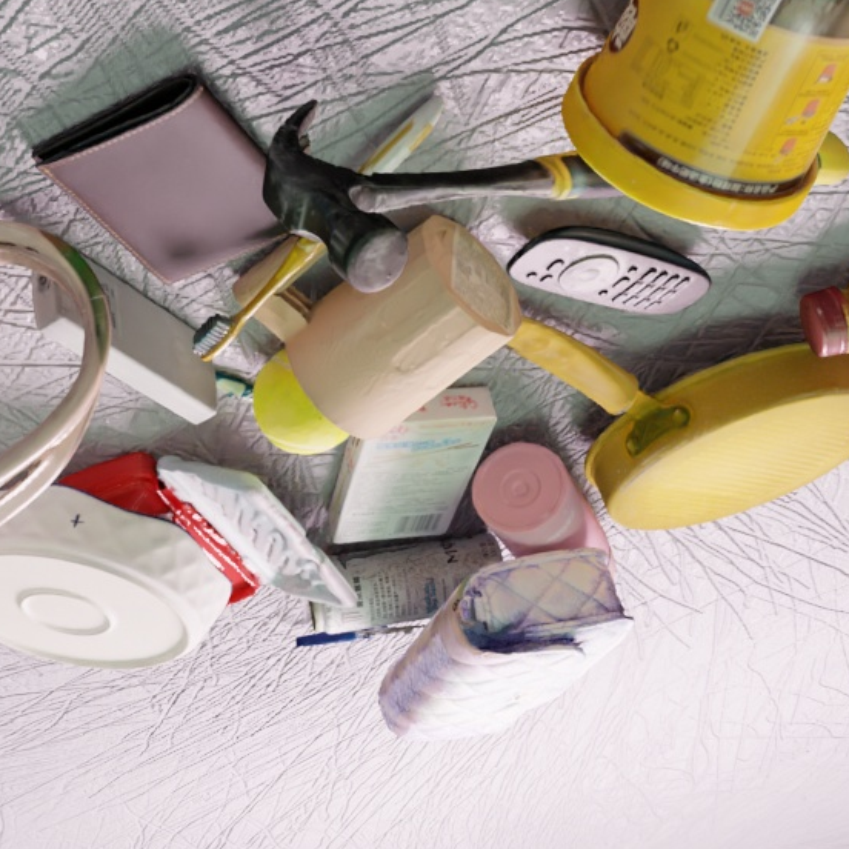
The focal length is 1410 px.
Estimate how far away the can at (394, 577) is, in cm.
106.2
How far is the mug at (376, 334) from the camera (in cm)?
76.7
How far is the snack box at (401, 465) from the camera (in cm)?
95.4
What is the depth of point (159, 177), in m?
0.695
